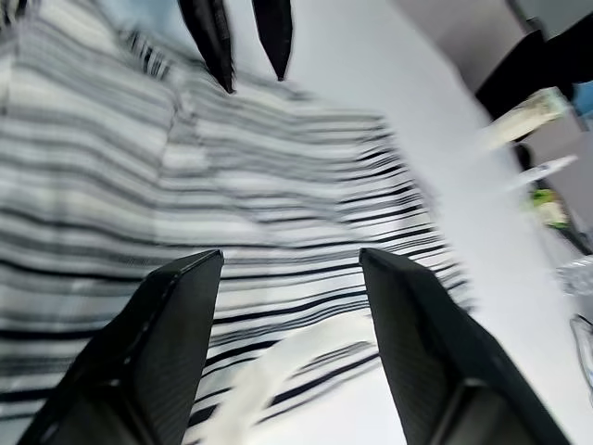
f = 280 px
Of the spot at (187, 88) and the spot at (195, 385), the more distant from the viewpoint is the spot at (187, 88).
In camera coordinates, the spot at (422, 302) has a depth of 0.06 meters.
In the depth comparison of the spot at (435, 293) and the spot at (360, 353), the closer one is the spot at (435, 293).
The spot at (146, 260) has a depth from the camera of 0.14 meters.
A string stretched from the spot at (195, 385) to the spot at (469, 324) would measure 0.07 meters.
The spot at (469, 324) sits 0.06 meters from the camera.
